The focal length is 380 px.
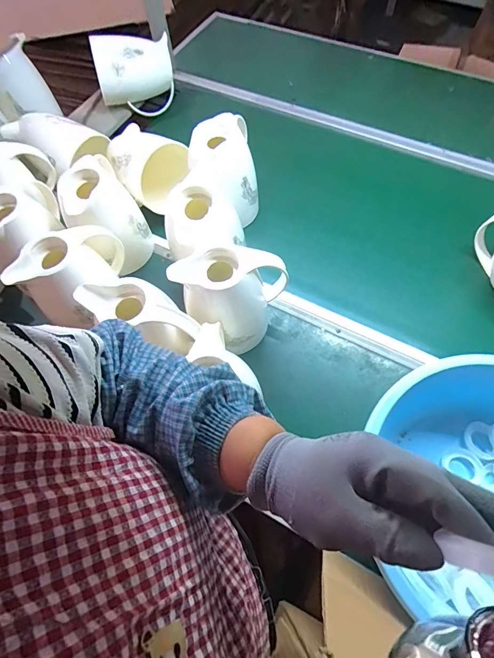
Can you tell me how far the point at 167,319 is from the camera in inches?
20.63

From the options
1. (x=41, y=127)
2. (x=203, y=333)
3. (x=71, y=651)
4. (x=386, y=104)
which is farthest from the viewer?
(x=386, y=104)

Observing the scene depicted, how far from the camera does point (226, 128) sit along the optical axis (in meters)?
0.637

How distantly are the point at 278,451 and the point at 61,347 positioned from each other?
0.177 metres

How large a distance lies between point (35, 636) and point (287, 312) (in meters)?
0.586

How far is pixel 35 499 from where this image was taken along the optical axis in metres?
0.196

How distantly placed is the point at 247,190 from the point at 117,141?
10.00 inches

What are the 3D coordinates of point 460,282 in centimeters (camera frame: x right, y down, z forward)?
(41.8, -9.1, 74.6)

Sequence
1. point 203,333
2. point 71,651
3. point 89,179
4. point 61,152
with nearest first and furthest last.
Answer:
point 71,651 → point 203,333 → point 89,179 → point 61,152

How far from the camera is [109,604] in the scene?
0.198 meters

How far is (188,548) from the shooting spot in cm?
26.5

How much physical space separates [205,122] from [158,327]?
1.140ft

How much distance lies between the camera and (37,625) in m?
0.170

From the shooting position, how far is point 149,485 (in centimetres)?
26.6

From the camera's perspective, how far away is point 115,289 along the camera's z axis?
538 millimetres

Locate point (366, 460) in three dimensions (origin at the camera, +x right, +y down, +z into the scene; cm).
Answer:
(7.1, 7.8, 22.8)

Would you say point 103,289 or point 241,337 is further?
point 241,337

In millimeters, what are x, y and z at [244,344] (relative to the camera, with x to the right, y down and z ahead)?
(-5, 26, 644)

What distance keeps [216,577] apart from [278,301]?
475 millimetres

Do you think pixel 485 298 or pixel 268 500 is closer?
pixel 268 500

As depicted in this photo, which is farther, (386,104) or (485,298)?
(386,104)

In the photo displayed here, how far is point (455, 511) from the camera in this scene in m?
0.204

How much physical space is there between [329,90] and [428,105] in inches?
10.24
